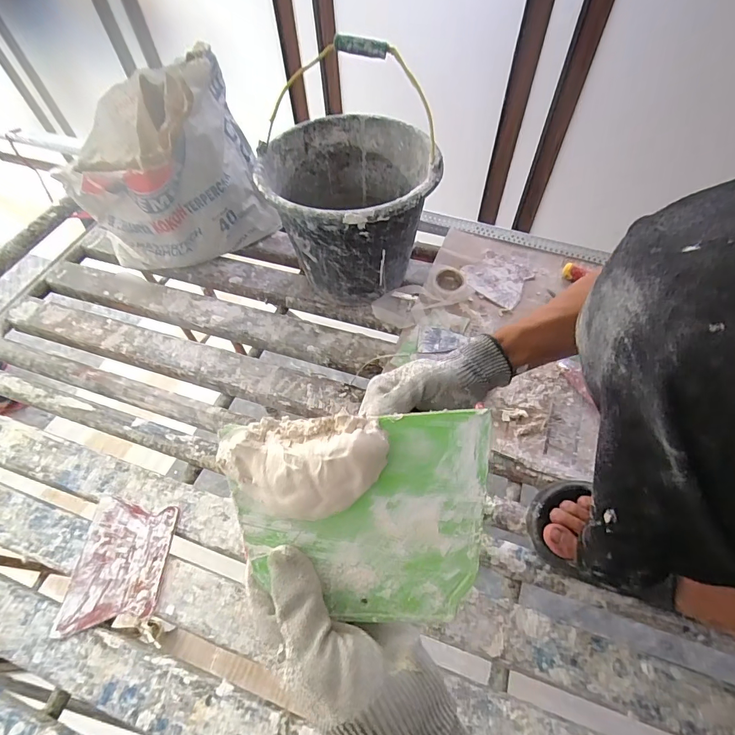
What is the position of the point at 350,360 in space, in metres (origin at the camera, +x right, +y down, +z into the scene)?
(-0.029, -0.013, 0.687)

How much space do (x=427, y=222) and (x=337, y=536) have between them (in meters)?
0.75

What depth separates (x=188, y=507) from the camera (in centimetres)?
57.0

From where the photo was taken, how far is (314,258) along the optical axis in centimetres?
64.6

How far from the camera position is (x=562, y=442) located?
58.5 centimetres

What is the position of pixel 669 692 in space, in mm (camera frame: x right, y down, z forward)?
(332, 357, 440)

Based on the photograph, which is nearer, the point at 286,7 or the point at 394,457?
the point at 394,457

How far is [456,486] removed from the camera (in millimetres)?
237

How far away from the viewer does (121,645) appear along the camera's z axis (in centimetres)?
48.2

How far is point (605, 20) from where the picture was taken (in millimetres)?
1676

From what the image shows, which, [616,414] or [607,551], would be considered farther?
[607,551]

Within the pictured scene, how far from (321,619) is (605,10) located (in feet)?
7.81

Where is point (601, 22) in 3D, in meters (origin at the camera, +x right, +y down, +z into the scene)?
(0.985, -1.451, 1.682)

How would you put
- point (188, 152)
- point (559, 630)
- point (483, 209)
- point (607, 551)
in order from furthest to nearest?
point (483, 209) > point (188, 152) > point (559, 630) > point (607, 551)

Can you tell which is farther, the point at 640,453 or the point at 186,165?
the point at 186,165

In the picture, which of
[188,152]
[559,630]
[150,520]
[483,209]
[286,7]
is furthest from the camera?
[483,209]

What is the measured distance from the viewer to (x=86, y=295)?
2.587ft

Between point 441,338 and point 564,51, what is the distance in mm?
2011

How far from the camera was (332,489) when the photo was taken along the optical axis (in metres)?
0.23

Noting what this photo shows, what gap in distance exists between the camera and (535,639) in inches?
18.61

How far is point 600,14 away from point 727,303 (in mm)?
2246

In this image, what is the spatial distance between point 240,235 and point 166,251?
14.2 cm

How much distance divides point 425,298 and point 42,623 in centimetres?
72.4
